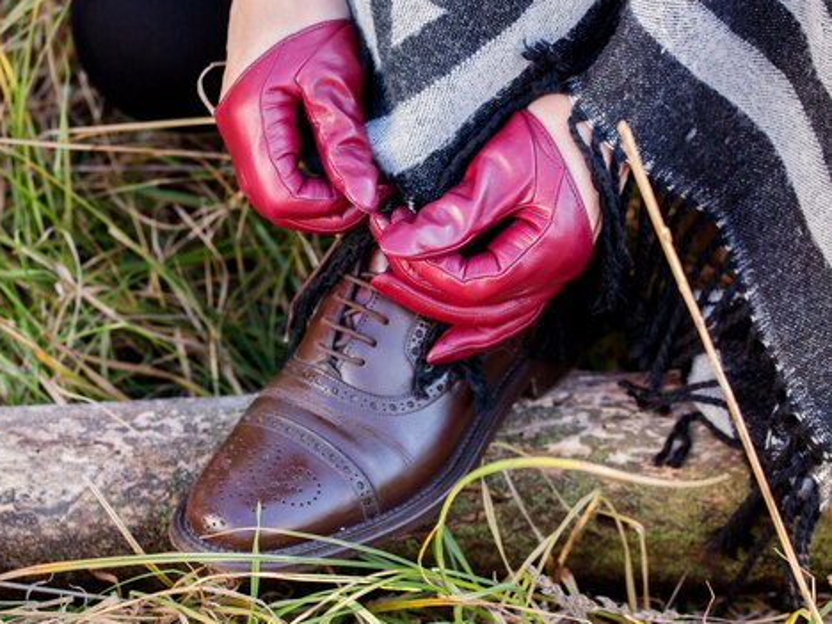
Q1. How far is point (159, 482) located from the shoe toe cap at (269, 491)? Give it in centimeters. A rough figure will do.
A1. 8 cm

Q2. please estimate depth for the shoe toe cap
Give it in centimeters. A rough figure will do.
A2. 92 cm

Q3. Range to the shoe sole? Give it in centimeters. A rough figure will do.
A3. 94 cm

